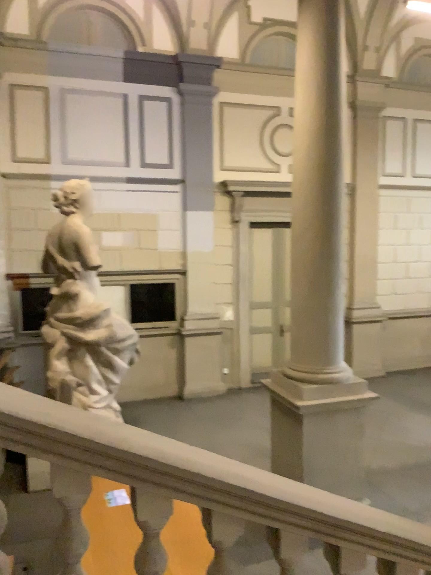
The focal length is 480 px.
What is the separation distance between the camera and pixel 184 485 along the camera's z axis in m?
1.65

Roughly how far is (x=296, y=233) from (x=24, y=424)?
11.9 feet

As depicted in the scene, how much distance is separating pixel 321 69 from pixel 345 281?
2049 millimetres

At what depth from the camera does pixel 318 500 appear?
1892mm

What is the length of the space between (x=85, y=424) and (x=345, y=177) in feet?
12.8

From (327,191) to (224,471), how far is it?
3512mm

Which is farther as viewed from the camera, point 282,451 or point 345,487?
point 282,451

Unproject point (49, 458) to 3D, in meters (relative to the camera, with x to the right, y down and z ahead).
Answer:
(-0.54, 0.55, 1.54)

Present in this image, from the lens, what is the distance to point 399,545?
1907 millimetres

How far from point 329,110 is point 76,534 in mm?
4227

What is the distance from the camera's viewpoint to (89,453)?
5.05 ft

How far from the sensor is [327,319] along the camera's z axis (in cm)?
475

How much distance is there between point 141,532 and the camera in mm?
1788

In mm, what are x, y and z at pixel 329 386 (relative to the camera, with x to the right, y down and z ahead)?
(1111, 983, 4699)

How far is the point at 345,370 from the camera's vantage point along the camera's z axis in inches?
192

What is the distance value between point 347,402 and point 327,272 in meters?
1.28

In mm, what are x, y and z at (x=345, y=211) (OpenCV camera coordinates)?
(1281, -739, 4758)

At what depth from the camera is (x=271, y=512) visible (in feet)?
5.81

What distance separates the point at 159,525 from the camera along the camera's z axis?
1.77 m
